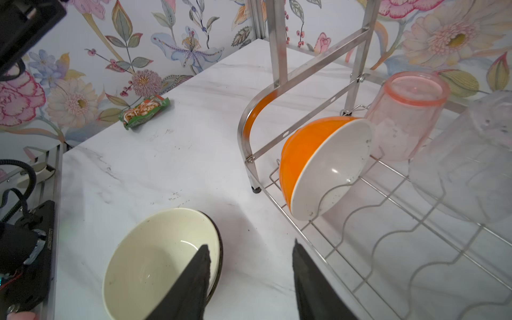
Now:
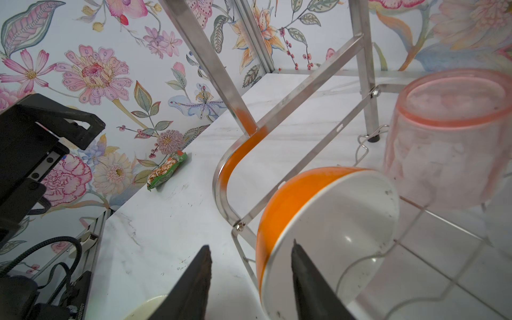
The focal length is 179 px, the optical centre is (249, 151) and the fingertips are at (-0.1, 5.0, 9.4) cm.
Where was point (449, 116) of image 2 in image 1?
[412, 98]
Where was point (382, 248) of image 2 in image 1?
[351, 180]
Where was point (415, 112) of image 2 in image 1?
[395, 92]
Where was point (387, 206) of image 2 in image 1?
[363, 151]
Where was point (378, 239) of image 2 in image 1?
[351, 174]
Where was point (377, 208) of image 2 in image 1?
[357, 152]
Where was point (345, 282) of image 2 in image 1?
[325, 199]
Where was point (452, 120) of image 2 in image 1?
[413, 101]
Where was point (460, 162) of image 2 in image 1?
[409, 128]
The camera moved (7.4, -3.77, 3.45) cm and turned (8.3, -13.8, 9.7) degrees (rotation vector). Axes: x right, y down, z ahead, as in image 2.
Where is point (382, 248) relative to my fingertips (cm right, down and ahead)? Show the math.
In image 1: (351, 180)
Lens distortion: small
Without the rotation = (351, 180) rotated by (-8.3, 13.8, -9.7) degrees = (431, 190)
Disparity in y = 190 - 248 = -58 px
Pixels from centre = 190 - 151 = 39 px
Depth = (focal length * move down - pixels from centre * move ahead) / disparity = (179 * (-3.77) - 39 * 3.45) / (-58) = (-674.83 - 134.55) / (-58) = -809.38 / (-58) = 14.0 cm
Right of the camera ≈ 10.4 cm
Down from the camera ≈ 7.1 cm
Offset = (right, down, depth) - fingertips = (10.4, 7.1, 14.0) - (-0.1, 5.0, 9.4) = (10.5, 2.1, 4.6) cm
Between the fingers? no
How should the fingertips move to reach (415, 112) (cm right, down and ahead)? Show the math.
In image 1: (395, 92)
Lens distortion: small
Without the rotation = (395, 92) rotated by (-8.3, 13.8, -9.7) degrees = (460, 76)
Disparity in x = 460 - 415 = 45 px
Pixels from centre = 460 - 249 = 211 px
Depth = (focal length * move right - pixels from centre * move ahead) / disparity = (179 * 7.4 - 211 * 3.45) / 45 = (1324.6 - 727.95) / 45 = 596.65 / 45 = 13.3 cm
Right of the camera ≈ 12.4 cm
Down from the camera ≈ -2.7 cm
Offset = (right, down, depth) - fingertips = (12.4, -2.7, 13.3) - (-0.1, 5.0, 9.4) = (12.5, -7.7, 3.9) cm
Between the fingers? no
